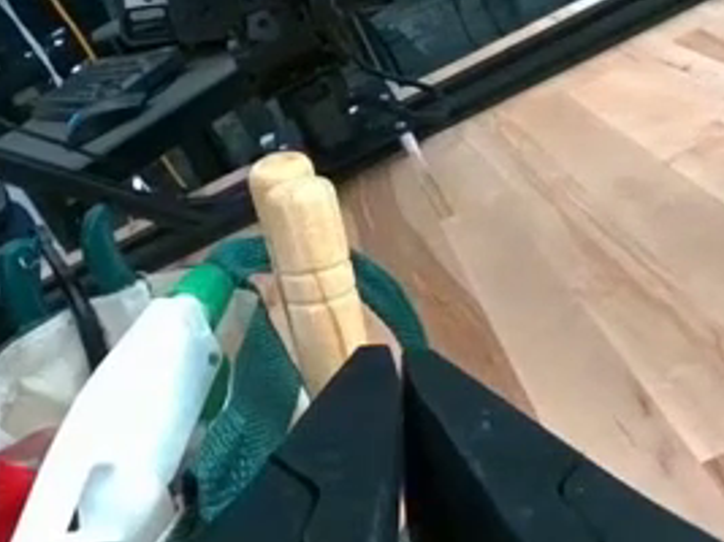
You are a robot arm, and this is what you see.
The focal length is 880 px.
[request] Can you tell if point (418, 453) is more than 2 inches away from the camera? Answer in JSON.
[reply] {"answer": true}
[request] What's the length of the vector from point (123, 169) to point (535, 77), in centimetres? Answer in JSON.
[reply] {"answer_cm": 60.5}
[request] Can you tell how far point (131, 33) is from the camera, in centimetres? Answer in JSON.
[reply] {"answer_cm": 55.6}
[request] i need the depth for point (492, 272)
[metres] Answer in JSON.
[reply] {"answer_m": 0.504}
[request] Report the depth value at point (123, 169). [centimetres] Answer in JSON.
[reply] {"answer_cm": 114.2}
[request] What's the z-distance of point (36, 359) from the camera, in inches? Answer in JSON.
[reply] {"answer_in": 12.4}
